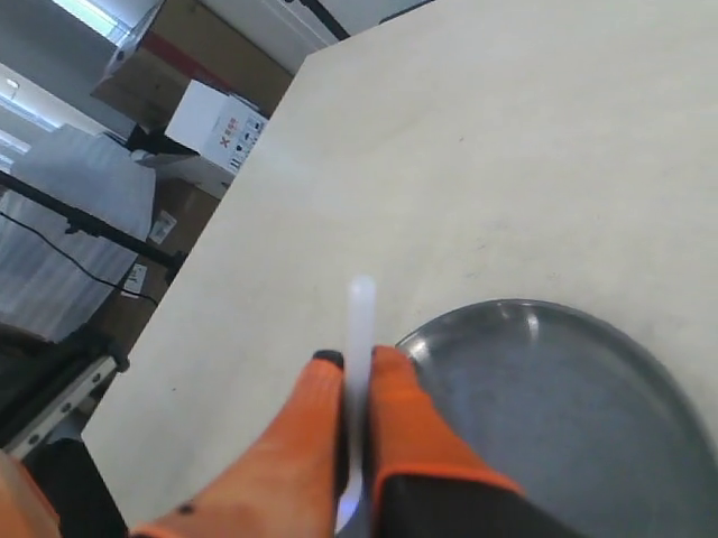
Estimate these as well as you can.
What distance separates point [508, 38] from the camera?
roughly 54 centimetres
How distant is point [93, 126] from the white box at [213, 124]?
roughly 156 centimetres
If I'm looking through this camera, how far away is the beige desk at [484, 146]?
roughly 47 centimetres
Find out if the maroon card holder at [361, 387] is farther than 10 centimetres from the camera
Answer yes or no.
The camera can't see the maroon card holder from here.
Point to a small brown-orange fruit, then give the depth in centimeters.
I can't find the small brown-orange fruit in this picture.
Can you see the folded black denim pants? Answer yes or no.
no
